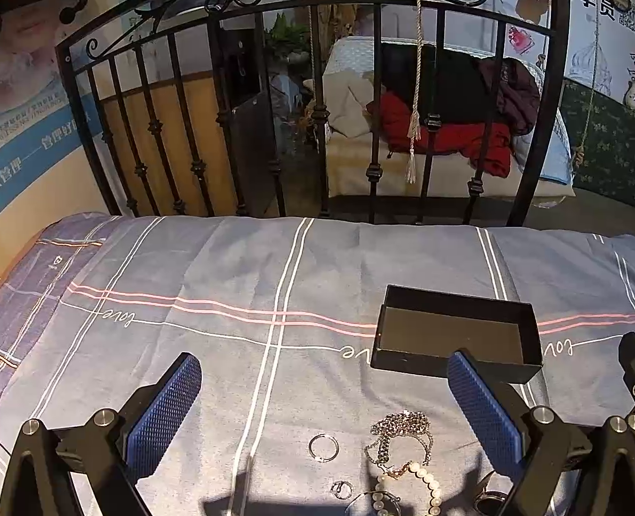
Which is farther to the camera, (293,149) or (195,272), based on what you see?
(293,149)

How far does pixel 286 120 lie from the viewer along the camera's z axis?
5.930 ft

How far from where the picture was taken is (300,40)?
63.27 inches

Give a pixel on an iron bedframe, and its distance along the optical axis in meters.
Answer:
(556, 76), 0.366 meters

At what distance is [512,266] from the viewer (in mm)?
414

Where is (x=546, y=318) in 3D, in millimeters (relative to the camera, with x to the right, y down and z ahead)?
(318, 84, 336)

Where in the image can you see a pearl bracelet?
(413,493)

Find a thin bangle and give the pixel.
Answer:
(368,515)

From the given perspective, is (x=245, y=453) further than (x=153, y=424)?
Yes

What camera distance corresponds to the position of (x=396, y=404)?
29.3cm

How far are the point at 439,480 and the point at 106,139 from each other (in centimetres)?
109.6

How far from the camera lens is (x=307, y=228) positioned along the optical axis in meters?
0.513

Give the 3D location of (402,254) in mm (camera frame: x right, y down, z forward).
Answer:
(128, -6, 451)

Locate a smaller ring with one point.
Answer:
(342, 489)

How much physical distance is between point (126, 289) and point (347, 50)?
1.400m

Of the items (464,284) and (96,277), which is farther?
(96,277)

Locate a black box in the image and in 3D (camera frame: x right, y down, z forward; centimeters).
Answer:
[456, 335], at (17.4, 9.7, 34.9)

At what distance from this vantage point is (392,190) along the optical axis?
3.692 feet

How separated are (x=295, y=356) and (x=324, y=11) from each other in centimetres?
186.1

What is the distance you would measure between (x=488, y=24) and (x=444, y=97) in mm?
1253

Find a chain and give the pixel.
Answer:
(401, 433)

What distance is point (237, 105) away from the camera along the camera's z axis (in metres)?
1.038

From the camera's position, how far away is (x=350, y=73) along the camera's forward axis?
121.9 centimetres
